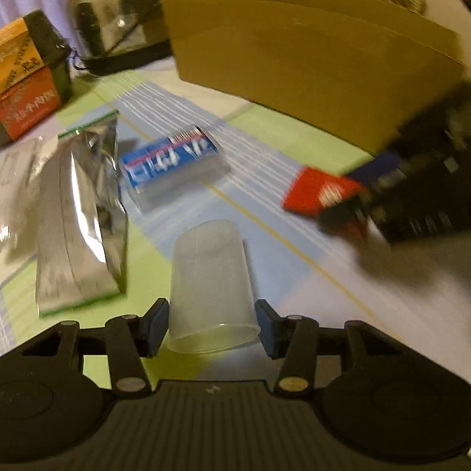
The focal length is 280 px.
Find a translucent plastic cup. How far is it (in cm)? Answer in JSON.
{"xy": [211, 287], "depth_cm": 14.4}
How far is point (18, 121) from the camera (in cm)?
31.2
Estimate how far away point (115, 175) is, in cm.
23.2
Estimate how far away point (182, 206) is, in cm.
22.5
